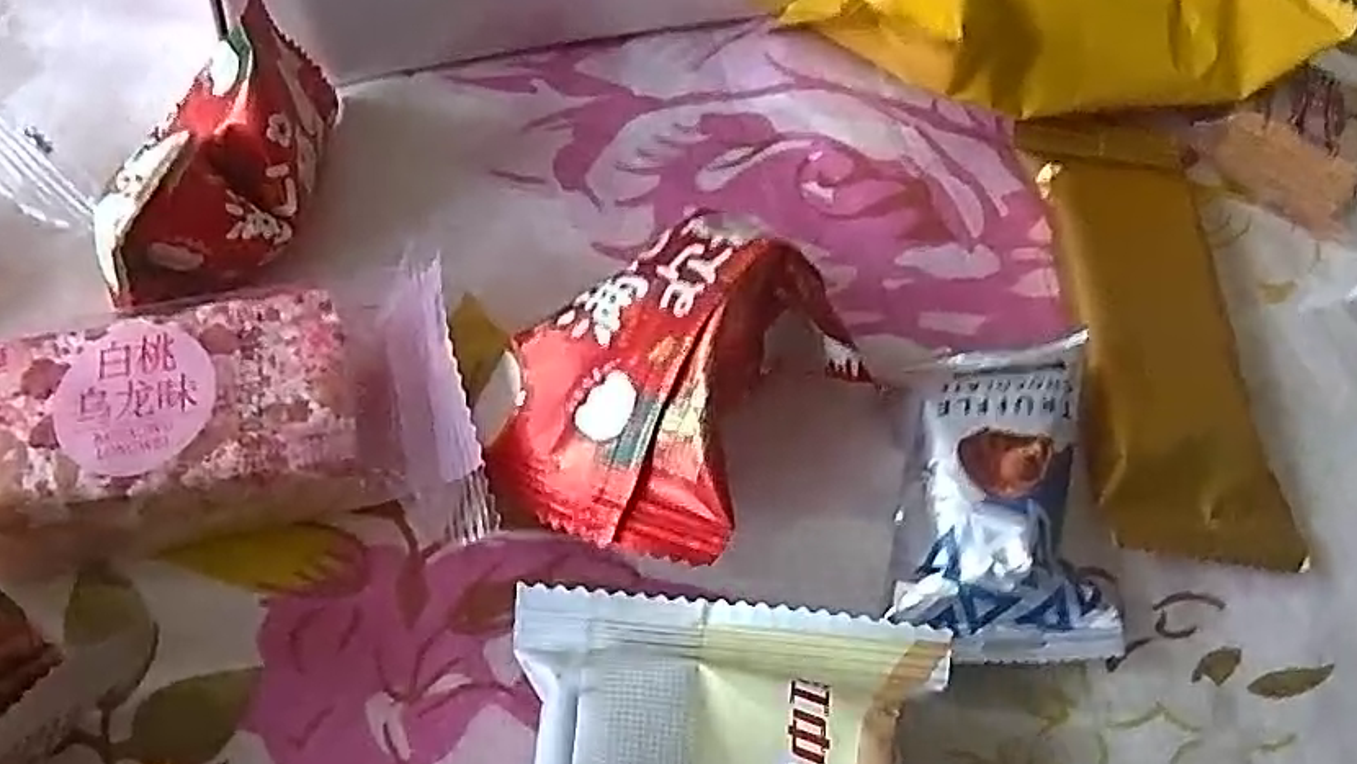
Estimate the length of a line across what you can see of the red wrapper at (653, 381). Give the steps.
Real span ≈ 5.5 cm
Endpoints: (569, 536), (738, 227)
Span in the image = √((738 − 569)² + (536 − 227)²) = 352 px
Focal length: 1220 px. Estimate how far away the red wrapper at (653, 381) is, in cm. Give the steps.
Distance = focal length × real span ÷ span in the image = 1220 × 5.5 ÷ 352 = 19.1 cm
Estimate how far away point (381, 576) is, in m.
0.19
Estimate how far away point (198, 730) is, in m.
0.17
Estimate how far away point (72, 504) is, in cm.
16.8
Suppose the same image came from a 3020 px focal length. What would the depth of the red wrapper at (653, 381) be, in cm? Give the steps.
Distance = focal length × real span ÷ span in the image = 3020 × 5.5 ÷ 352 = 47.2 cm
